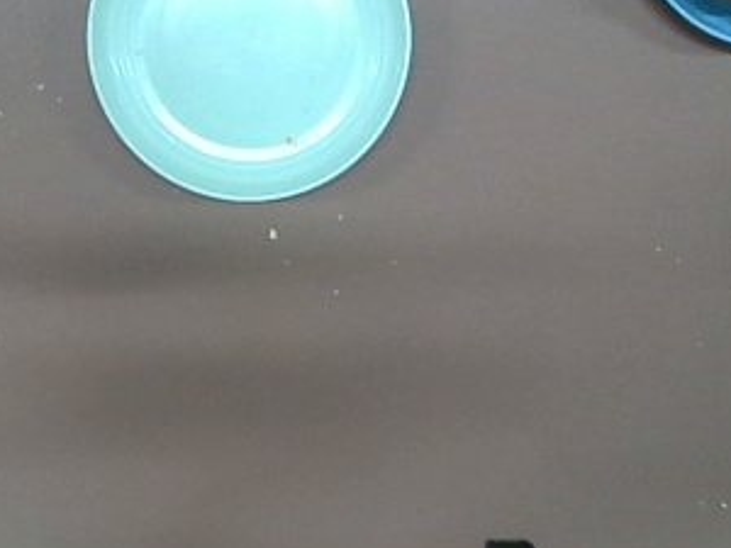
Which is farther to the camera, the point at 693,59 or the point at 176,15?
the point at 693,59

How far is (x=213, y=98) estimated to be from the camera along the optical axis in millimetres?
590

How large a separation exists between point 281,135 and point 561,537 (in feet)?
1.165

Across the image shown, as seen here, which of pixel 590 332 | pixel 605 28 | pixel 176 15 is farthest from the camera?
pixel 590 332

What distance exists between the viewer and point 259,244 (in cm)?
62.7

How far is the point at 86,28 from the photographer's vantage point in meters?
0.576

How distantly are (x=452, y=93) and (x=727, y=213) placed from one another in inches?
8.09

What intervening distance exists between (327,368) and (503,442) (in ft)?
0.445

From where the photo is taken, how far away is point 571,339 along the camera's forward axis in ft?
2.199

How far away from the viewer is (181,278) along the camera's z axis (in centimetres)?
62.6

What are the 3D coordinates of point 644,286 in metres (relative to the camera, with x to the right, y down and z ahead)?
(0.188, 0.007, 0.666)

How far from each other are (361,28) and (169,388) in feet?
0.901

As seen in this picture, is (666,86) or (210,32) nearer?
(210,32)

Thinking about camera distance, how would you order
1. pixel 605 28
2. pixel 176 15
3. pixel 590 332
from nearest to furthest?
pixel 176 15
pixel 605 28
pixel 590 332

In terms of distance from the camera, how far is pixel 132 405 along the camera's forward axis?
0.646 m

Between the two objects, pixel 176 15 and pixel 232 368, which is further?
pixel 232 368

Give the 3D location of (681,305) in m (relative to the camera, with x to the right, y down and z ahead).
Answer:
(0.214, 0.020, 0.673)

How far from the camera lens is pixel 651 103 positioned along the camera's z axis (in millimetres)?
633

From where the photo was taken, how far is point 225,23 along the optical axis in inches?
22.77

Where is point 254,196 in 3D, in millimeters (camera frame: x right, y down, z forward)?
(-71, -50, 598)

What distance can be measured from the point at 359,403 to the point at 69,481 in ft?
0.690

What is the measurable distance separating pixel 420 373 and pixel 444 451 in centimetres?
6.1

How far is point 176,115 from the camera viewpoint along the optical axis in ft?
1.933
